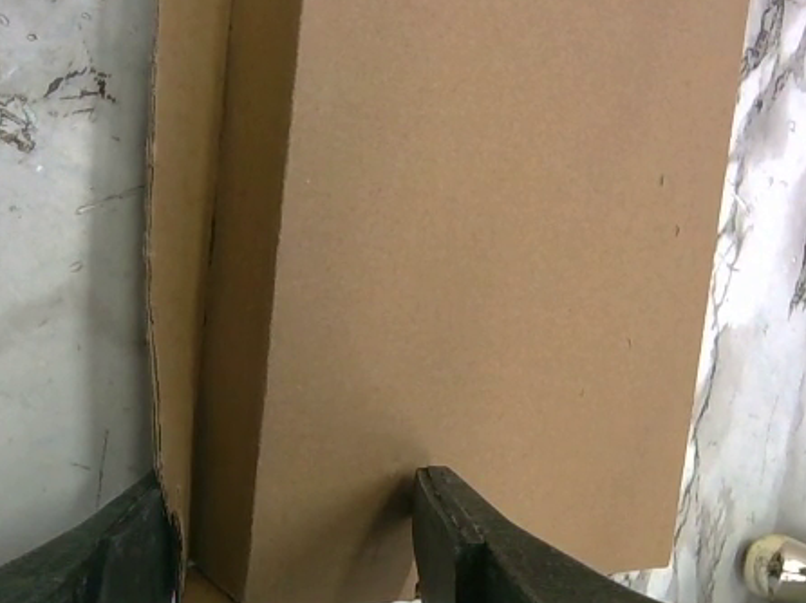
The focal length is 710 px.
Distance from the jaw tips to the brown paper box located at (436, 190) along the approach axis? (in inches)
1.6 inches

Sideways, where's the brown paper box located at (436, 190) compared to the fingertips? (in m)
Right by 0.029 meters

